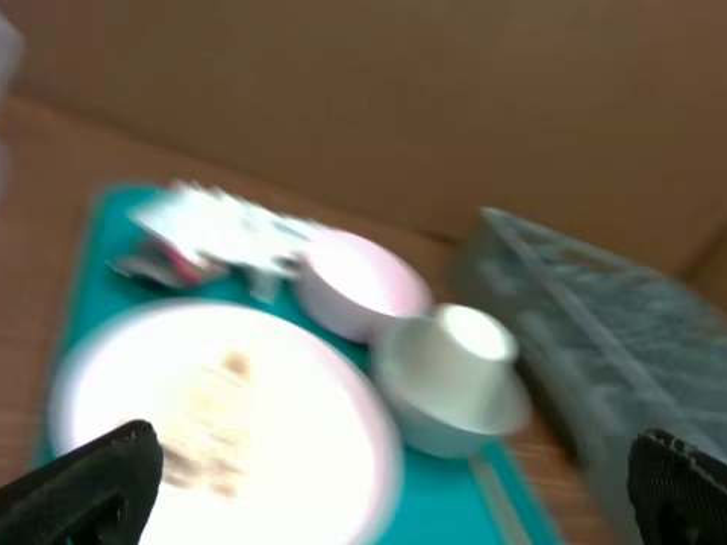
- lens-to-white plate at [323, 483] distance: 288 millimeters
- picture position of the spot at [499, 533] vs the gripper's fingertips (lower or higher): lower
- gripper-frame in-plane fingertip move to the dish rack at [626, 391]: right 198 millimeters, down 206 millimeters
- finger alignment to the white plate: left 43 millimeters, down 165 millimeters
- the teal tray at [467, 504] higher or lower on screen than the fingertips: lower
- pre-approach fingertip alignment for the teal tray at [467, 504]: right 48 millimeters, down 217 millimeters
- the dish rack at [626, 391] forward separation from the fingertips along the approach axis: 267 millimeters
